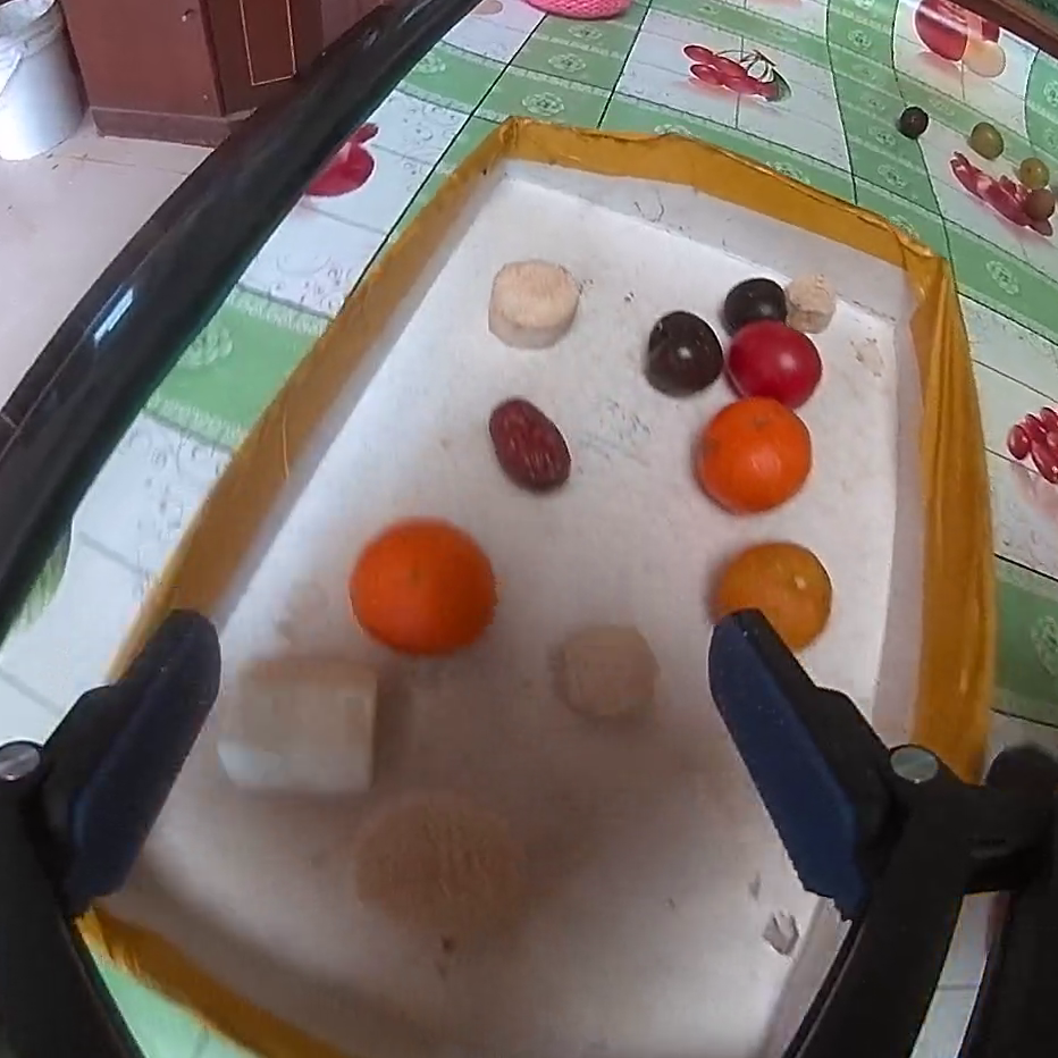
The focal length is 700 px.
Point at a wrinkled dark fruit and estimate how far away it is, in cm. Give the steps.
Location: (531, 450)
Opposite edges: (506, 400), (551, 490)
Span in pixels = √((551 − 506)² + (490 − 400)²) = 101 px
True span ≈ 2.9 cm
Depth = focal length × true span ÷ span in pixels = 700 × 2.9 ÷ 101 = 20.1 cm
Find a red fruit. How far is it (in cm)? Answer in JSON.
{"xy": [771, 358], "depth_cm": 20.6}
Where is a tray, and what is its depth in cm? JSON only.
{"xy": [639, 988], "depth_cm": 12.5}
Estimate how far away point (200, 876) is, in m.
0.136
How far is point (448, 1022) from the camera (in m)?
0.120
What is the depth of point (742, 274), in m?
0.257
